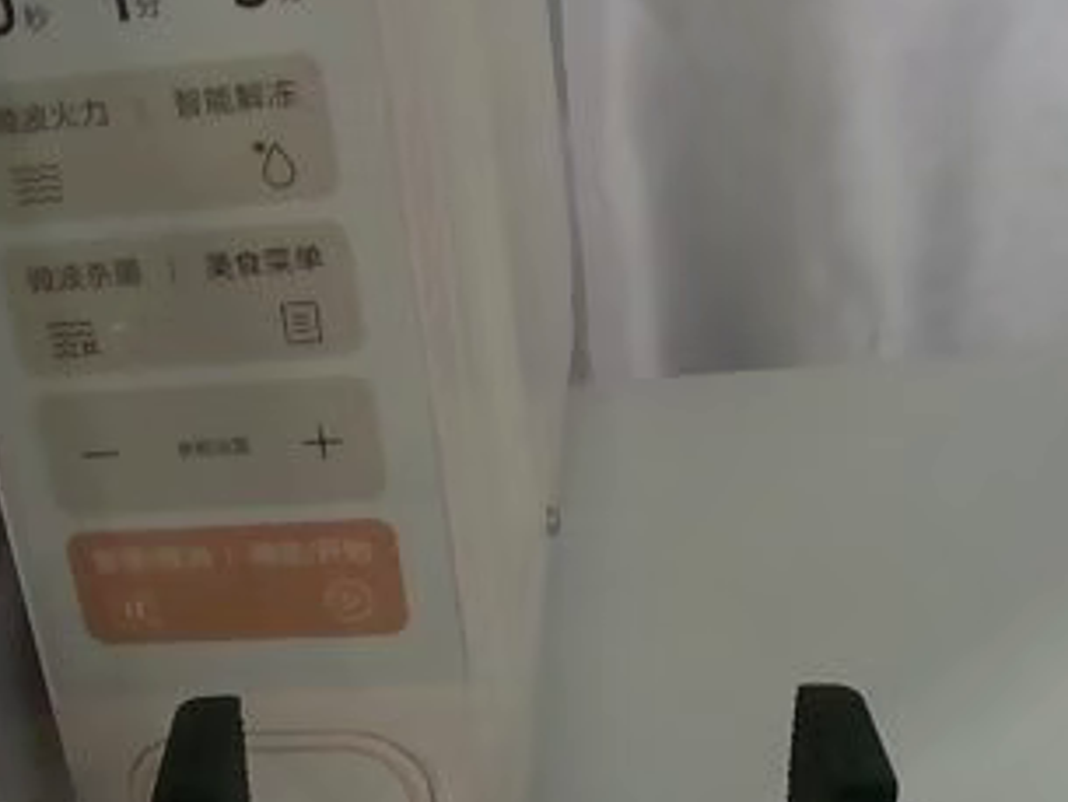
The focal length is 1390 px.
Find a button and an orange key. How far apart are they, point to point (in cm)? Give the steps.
Button: at (299, 786), depth ≈ 25.2 cm
Orange key: at (229, 583), depth ≈ 23.8 cm
Gap in the image plane ≈ 4.2 cm
Depth gap = 25.2 - 23.8 = 1.4 cm
Straight-line distance = sqrt(gap in the image plane^2 + depth gap^2) = sqrt(4.2^2 + 1.4^2) = 4.4 cm
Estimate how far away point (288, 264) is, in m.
0.22
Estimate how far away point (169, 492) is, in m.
0.23
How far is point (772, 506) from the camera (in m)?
0.41
